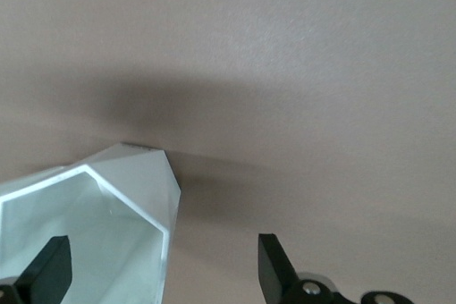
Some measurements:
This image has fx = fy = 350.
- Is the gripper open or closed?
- Open
- How far forward, along the gripper's axis, is the cup at pixel (78,240) from the tips of the jaws? In millimetres, please.
- 30 mm
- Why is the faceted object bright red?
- It isn't red; it's white
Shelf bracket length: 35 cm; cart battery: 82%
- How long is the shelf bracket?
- 35 cm
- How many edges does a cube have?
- 12 edges
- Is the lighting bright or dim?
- Fairly dim, with soft shadows
- In which lateral direction, left or right, does the cup at pixel (78,240) sit relative to the gripper?
- left
